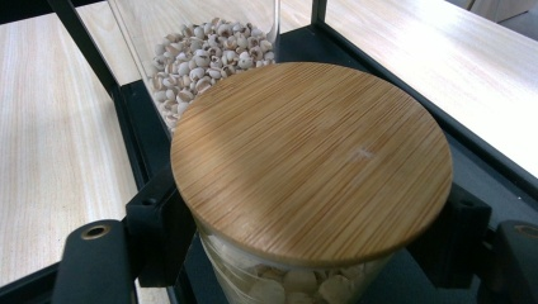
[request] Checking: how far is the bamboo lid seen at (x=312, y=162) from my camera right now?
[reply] 68 mm
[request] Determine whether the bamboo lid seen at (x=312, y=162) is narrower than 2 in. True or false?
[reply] False
